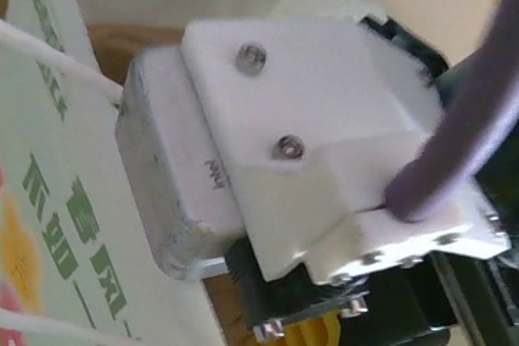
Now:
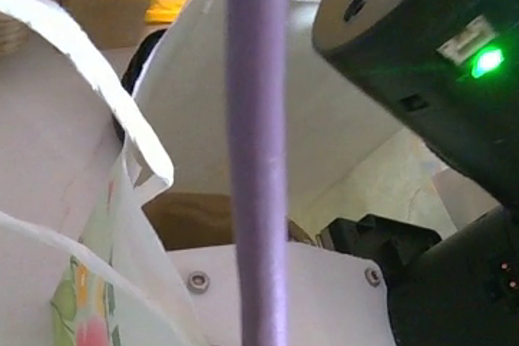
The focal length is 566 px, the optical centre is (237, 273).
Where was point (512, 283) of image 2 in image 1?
moved
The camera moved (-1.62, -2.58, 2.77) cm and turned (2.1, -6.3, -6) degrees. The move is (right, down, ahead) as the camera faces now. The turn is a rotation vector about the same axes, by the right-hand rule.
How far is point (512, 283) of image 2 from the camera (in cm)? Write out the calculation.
Same point in image 1: it moved, so can't triangulate
Depth: about 13.7 cm
